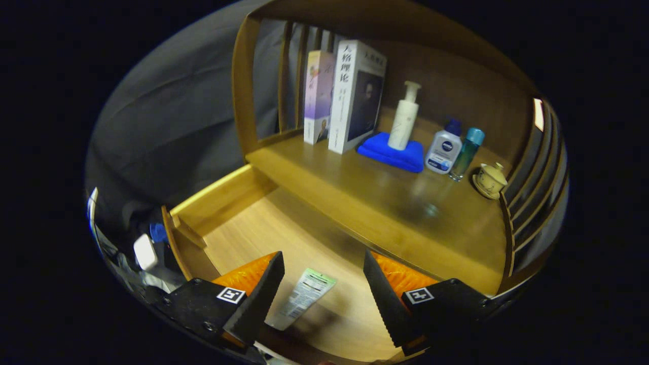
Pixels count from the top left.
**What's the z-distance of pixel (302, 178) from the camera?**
26.2cm

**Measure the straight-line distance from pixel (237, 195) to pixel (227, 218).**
6.2cm

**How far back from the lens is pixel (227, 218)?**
30.0cm

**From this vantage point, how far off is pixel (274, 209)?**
33.8cm

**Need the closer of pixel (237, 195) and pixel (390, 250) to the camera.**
Pixel (390, 250)

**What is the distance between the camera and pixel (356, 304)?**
19.5cm

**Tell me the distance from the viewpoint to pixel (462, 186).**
26.9cm

